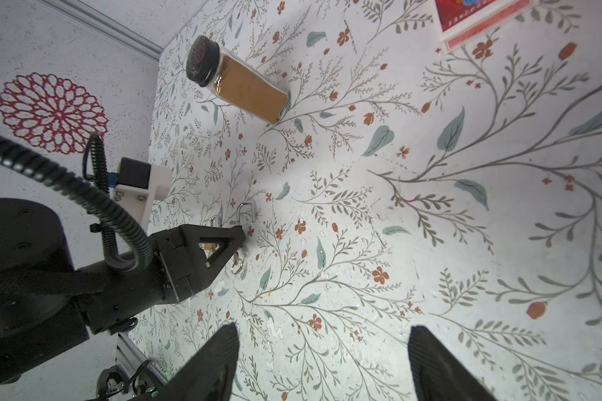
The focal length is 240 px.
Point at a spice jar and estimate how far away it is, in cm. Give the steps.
Position in the image: (240, 85)
Opposite edges: (224, 100), (246, 64)
Apparent size = √((246 - 224)² + (100 - 64)²) = 42 px
True size ≈ 4.3 cm
Depth = focal length × true size / apparent size = 240 × 4.3 / 42 = 24.6 cm
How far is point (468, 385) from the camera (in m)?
0.064
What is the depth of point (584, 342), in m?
0.131
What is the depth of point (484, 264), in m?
0.162
